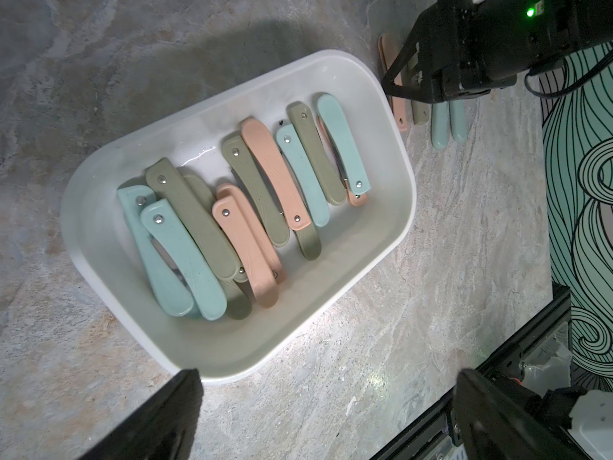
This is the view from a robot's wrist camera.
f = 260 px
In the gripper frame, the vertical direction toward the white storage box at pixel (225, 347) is down.
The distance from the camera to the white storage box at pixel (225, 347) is 8 inches.
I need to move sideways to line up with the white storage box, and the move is 3 inches to the left.
